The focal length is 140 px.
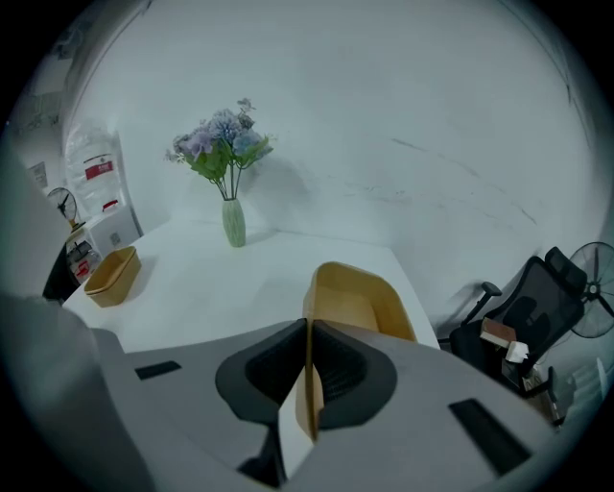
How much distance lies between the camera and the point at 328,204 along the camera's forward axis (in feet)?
1.375

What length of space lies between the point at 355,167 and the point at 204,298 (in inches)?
18.44

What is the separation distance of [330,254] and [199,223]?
0.520 m

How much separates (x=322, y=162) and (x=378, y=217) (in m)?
0.233

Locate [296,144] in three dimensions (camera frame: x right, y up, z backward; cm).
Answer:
(-3.8, 28.0, -34.1)

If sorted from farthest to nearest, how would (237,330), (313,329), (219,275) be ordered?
(219,275), (237,330), (313,329)

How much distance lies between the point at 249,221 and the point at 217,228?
125mm

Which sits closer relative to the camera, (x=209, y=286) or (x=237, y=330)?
(x=237, y=330)

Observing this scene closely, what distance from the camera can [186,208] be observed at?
47.6 centimetres

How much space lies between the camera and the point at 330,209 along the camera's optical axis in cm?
42.7

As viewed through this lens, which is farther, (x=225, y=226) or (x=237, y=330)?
(x=225, y=226)

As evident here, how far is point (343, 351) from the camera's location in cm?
7.0

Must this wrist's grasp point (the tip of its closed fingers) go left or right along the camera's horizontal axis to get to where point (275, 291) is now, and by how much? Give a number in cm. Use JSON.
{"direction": "left", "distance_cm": 6.0}

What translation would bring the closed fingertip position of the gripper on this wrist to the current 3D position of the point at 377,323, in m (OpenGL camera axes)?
(0.089, -0.039, -0.050)

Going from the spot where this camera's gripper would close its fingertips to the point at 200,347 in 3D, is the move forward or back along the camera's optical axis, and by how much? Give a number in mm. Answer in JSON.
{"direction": "back", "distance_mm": 52}

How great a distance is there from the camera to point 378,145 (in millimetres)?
317

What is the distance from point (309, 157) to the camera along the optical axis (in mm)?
356

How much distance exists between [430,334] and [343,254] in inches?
10.97

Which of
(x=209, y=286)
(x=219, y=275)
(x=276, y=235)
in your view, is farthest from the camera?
(x=276, y=235)

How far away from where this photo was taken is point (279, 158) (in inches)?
14.34

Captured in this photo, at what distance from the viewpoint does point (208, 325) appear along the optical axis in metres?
0.187

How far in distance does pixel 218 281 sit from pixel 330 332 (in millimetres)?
276

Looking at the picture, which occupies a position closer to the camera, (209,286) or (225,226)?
(209,286)

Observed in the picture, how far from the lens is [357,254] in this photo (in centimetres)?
40.5

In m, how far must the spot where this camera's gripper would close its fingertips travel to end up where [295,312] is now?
0.139

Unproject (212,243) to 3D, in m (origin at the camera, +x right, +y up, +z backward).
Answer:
(-0.292, 0.013, -0.381)

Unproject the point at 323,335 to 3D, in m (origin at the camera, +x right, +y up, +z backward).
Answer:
(0.009, -0.061, -0.091)
